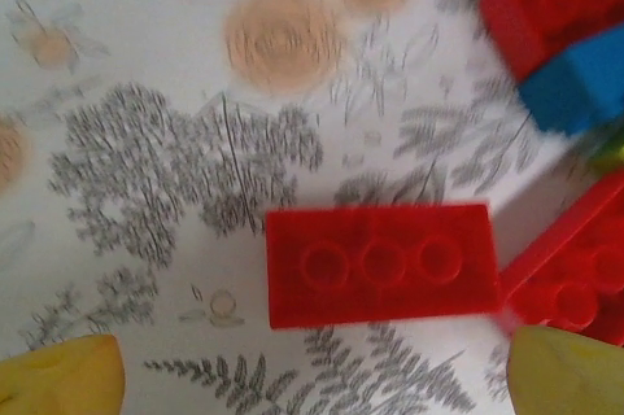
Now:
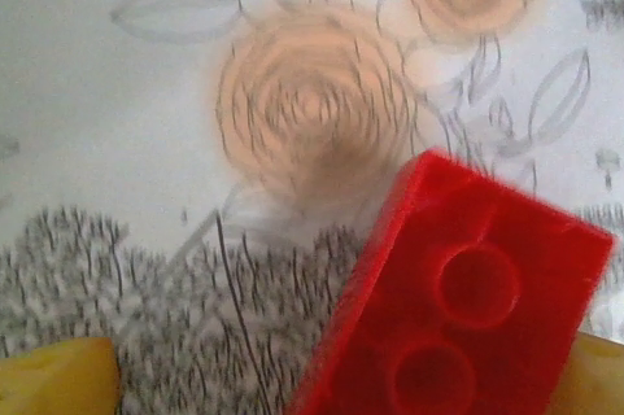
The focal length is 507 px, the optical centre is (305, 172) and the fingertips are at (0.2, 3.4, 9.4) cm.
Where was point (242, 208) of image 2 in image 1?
[237, 92]
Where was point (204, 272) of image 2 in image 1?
[213, 126]
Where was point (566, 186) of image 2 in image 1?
[423, 94]
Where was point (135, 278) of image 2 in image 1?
[172, 126]
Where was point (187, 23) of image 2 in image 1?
out of view
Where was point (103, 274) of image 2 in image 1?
[152, 122]
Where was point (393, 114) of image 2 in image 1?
[327, 49]
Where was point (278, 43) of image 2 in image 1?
[264, 7]
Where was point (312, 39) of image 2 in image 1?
[283, 6]
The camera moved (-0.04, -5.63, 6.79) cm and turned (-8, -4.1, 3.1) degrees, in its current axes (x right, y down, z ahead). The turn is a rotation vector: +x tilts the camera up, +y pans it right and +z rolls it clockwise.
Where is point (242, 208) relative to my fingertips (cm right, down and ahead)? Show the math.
In image 1: (237, 92)
Lens distortion: small
Without the rotation = (237, 92) rotated by (8, 4.1, -3.1) degrees = (266, 21)
Parallax in y = 21 - 208 = -187 px
Pixels from centre = 21 - 172 = -151 px
Depth = (focal length * move down - pixels from centre * move ahead) / parallax = (507 * (-5.63) - (-151) * 6.79) / (-187) = (-2854.41 - (-1025.29)) / (-187) = -1829.12 / (-187) = 9.8 cm
Right of the camera = (x - centre x) * depth / focal length = (242 - 305) * 9.8 / 507 = -1.2 cm
Down from the camera = (y - centre y) * depth / focal length = (208 - 172) * 9.8 / 507 = 0.7 cm
Offset = (right, down, depth) - fingertips = (-1.2, 0.7, 9.8) - (0.2, 3.4, 9.4) = (-1.4, -2.7, 0.4) cm
Between the fingers? no
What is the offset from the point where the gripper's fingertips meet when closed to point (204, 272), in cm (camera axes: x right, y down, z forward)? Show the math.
In image 1: (213, 126)
Lens distortion: small
Without the rotation = (213, 126) rotated by (8, 4.1, -3.1) degrees = (244, 58)
Parallax in y = 58 - 272 = -214 px
Pixels from centre = 58 - 172 = -114 px
Depth = (focal length * move down - pixels from centre * move ahead) / parallax = (507 * (-5.63) - (-114) * 6.79) / (-214) = (-2854.41 - (-774.06)) / (-214) = -2080.35 / (-214) = 9.7 cm
Right of the camera = (x - centre x) * depth / focal length = (204 - 305) * 9.7 / 507 = -1.9 cm
Down from the camera = (y - centre y) * depth / focal length = (272 - 172) * 9.7 / 507 = 1.9 cm
Offset = (right, down, depth) - fingertips = (-1.9, 1.9, 9.7) - (0.2, 3.4, 9.4) = (-2.1, -1.5, 0.3) cm
Between the fingers? maybe
